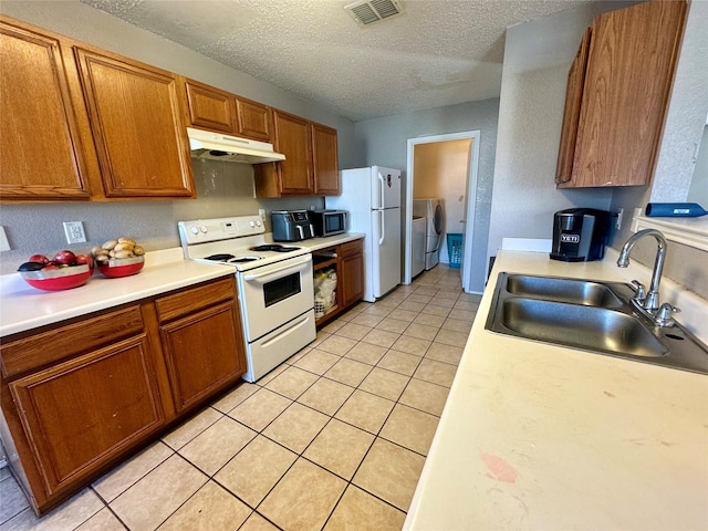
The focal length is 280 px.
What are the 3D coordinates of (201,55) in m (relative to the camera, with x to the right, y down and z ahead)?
(-1.14, -1.57, 2.11)

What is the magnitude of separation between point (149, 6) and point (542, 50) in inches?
93.2

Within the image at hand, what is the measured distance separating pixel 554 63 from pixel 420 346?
2.19m

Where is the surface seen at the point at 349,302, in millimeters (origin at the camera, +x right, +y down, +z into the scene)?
(-54, 405, 3080)

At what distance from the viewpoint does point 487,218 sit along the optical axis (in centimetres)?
347

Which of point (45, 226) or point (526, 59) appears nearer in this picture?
point (45, 226)

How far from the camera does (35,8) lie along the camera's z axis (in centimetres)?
138

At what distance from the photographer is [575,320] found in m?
1.09

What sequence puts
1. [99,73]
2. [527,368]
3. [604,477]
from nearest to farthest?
[604,477]
[527,368]
[99,73]

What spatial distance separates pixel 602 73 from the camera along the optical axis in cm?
129

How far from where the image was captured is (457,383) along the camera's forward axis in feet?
2.12

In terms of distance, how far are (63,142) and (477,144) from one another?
11.8 feet

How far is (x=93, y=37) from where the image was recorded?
61.8 inches

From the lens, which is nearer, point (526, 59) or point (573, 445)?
point (573, 445)

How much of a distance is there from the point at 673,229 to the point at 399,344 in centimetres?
180

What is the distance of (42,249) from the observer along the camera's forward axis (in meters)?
1.44

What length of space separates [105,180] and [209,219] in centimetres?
75

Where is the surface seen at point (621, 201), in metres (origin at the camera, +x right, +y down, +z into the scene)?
(1.58, -0.38, 1.67)

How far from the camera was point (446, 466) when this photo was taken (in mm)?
443

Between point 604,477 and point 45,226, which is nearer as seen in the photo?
point 604,477

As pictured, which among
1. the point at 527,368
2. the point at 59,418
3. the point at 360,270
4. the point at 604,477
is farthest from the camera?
the point at 360,270

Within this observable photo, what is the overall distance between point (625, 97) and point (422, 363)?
1883 millimetres

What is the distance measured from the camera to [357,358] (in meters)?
2.24
